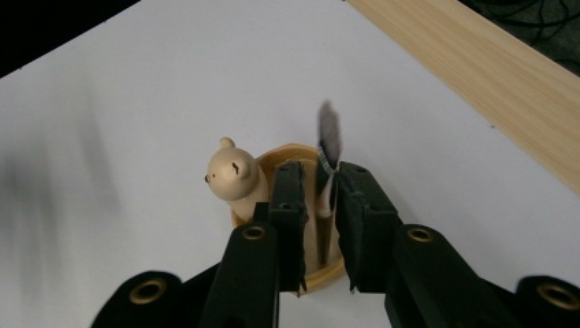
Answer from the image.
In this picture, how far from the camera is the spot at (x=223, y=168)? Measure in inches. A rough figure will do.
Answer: 6 inches
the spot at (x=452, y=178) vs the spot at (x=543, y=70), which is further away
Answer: The spot at (x=543, y=70)
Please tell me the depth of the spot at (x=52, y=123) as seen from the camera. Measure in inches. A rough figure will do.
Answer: 13 inches
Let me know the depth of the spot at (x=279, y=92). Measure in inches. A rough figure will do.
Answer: 11 inches
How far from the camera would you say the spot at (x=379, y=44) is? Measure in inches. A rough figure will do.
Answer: 11 inches
